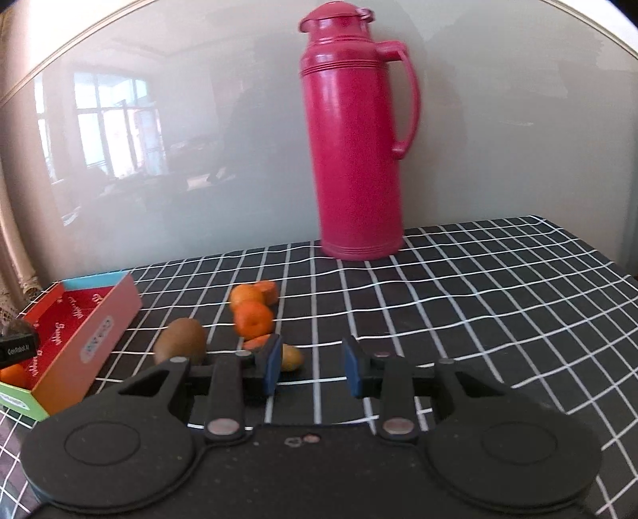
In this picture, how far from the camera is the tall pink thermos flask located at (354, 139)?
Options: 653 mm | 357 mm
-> 357 mm
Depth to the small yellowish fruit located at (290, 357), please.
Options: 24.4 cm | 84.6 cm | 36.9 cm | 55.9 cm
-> 24.4 cm
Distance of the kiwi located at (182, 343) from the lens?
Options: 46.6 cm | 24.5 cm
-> 24.5 cm
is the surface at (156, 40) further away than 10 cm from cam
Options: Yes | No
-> Yes
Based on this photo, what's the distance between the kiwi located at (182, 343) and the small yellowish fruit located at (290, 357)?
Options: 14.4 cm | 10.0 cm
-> 10.0 cm
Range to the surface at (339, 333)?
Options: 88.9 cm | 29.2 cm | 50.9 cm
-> 29.2 cm
